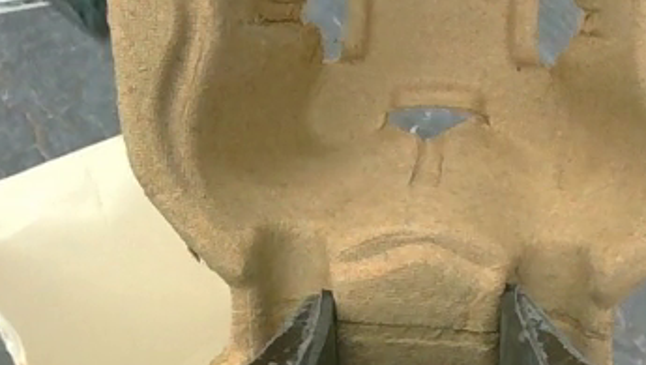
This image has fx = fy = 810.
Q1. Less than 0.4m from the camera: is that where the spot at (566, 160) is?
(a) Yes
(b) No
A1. (a)

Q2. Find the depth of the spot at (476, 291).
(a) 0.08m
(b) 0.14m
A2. (b)

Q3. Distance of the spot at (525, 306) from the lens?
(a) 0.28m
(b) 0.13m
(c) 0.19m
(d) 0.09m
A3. (b)

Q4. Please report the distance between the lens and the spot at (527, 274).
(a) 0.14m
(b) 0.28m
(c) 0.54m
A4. (a)

